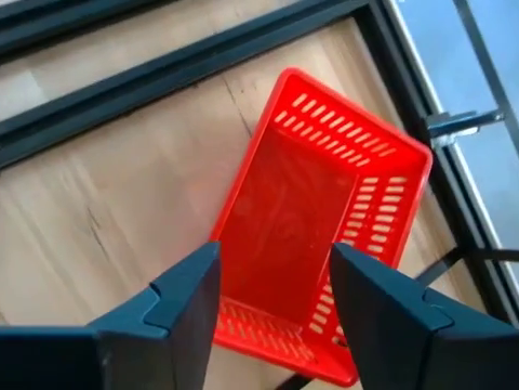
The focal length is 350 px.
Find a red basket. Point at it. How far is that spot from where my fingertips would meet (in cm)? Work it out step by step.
Where the fingertips would meet: pixel (282, 259), depth ≈ 11.0 cm
Red basket: pixel (332, 173), depth ≈ 26.7 cm
Ahead = object depth - fingertip depth = 26.7 - 11.0 = 15.7 cm
Right of the fingertips ≈ 5.3 cm
Down from the fingertips ≈ -3.7 cm
Distance = √(ahead² + right² + down²) = √(15.7² + 5.3² + (-3.7)²) = 17.0 cm
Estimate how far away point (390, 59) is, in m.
0.27
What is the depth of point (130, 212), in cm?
22.1
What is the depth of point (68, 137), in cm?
20.2
